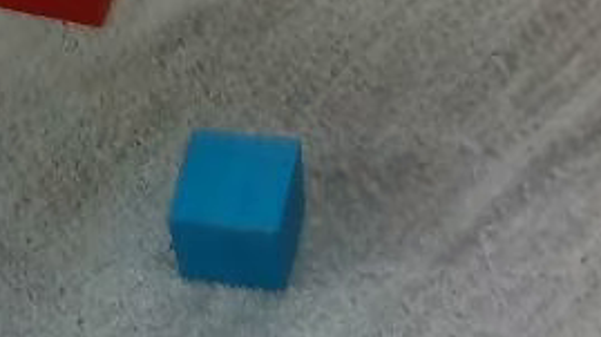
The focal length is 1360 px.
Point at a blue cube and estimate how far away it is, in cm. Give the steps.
Pixel: (237, 208)
Edges: (229, 284), (245, 133)
Span in pixels = √((245 − 229)² + (284 − 133)²) = 152 px
Real span ≈ 5.5 cm
Distance from the camera = focal length × real span ÷ span in pixels = 1360 × 5.5 ÷ 152 = 49.2 cm
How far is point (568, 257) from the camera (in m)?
0.48
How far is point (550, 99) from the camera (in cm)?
51.2
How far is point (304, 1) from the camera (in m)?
0.55
